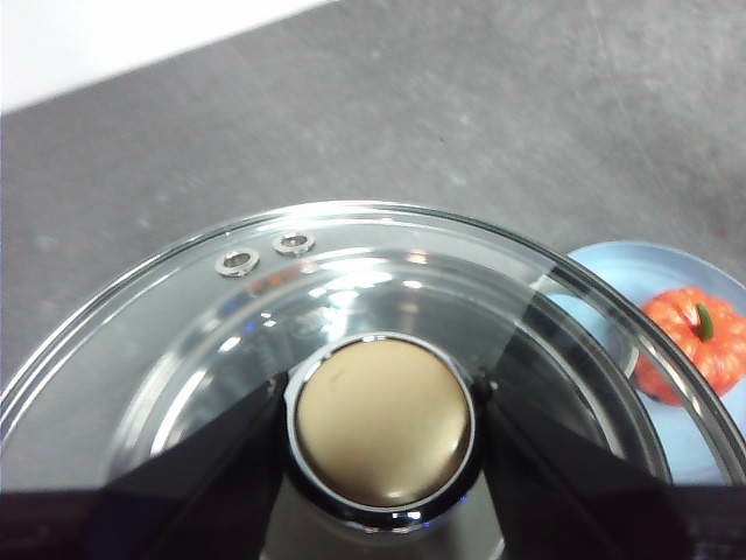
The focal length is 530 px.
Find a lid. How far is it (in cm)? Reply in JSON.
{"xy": [410, 303], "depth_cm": 17.8}
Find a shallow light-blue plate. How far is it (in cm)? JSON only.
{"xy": [641, 268], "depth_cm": 44.8}
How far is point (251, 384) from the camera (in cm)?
16.4
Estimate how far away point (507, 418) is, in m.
0.108
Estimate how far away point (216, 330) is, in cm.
17.1
